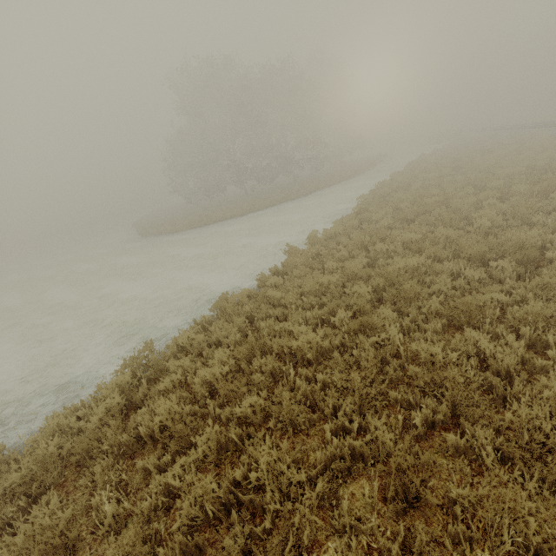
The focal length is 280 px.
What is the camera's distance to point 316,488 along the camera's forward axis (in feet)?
8.83

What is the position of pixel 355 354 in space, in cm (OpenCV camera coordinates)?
(133, 132, 476)

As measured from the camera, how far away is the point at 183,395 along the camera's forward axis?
491cm

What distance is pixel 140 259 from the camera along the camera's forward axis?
64.3 ft

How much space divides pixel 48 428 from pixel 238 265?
916 centimetres

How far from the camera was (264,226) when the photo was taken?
19.8 meters

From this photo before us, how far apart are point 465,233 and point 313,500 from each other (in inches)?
341

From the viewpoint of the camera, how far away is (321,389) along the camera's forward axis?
4.51 m

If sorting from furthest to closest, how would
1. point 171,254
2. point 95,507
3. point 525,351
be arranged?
point 171,254
point 525,351
point 95,507

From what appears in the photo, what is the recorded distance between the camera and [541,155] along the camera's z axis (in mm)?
15078

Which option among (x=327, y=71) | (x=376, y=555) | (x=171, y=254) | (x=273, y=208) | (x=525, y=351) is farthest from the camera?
(x=327, y=71)

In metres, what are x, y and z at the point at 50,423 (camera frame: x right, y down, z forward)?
(-3.78, 2.42, 4.63)

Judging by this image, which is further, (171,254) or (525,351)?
(171,254)

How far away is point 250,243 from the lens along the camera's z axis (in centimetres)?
1639

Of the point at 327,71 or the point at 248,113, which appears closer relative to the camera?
the point at 248,113

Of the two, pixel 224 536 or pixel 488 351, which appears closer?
pixel 224 536

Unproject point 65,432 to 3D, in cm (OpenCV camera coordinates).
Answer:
(-372, 270, 488)
